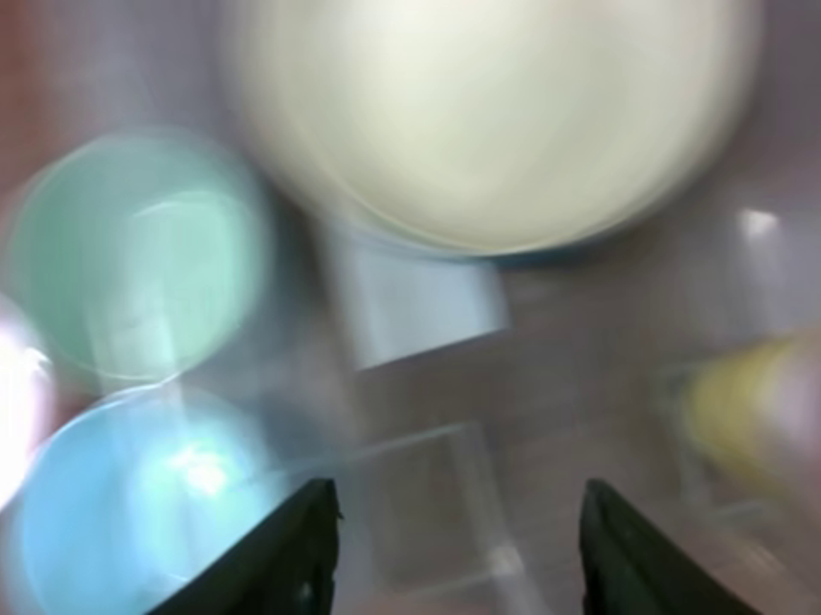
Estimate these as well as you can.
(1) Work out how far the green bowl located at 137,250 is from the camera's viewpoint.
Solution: About 29.9 centimeters from the camera.
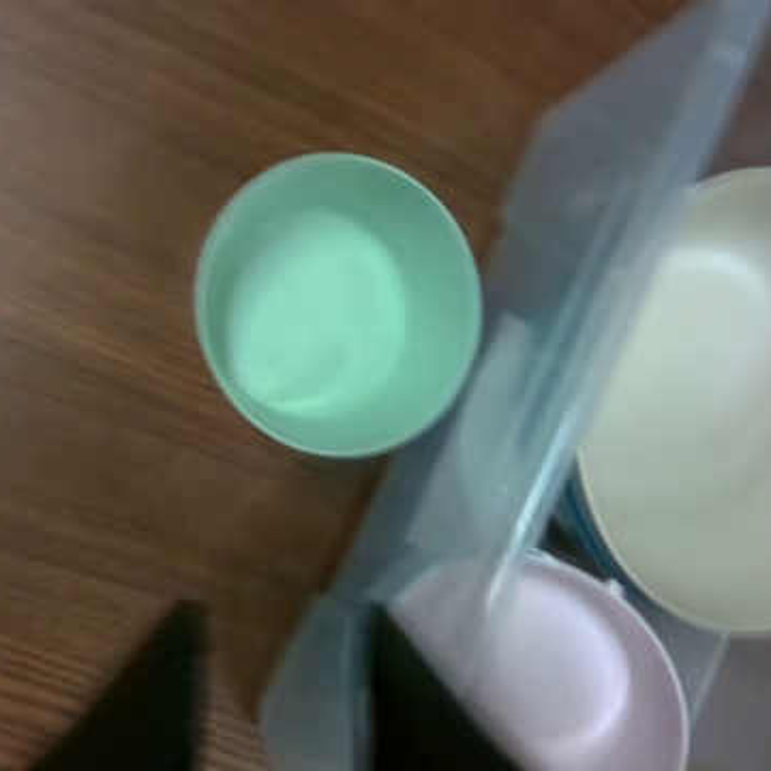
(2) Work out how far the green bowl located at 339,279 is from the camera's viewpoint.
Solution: About 32.3 centimeters from the camera.
